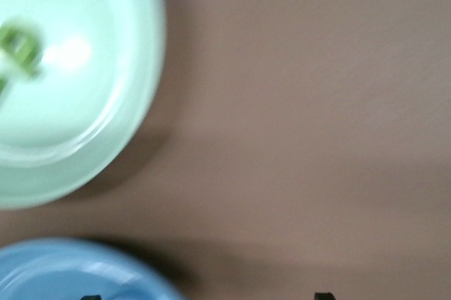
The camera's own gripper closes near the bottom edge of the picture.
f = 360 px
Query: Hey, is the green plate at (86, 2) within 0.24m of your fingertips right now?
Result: Yes
